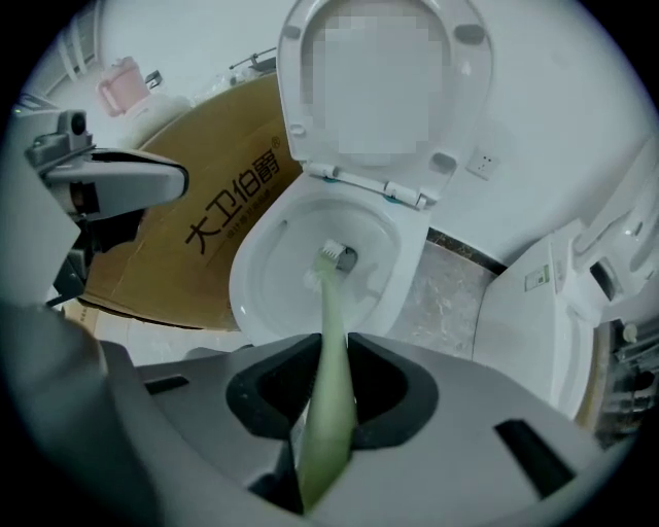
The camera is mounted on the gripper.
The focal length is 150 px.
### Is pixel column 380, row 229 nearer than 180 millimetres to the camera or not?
No.

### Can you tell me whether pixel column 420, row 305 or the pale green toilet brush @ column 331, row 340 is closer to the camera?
The pale green toilet brush @ column 331, row 340.

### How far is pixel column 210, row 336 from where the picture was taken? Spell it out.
Six hundred forty-two millimetres.

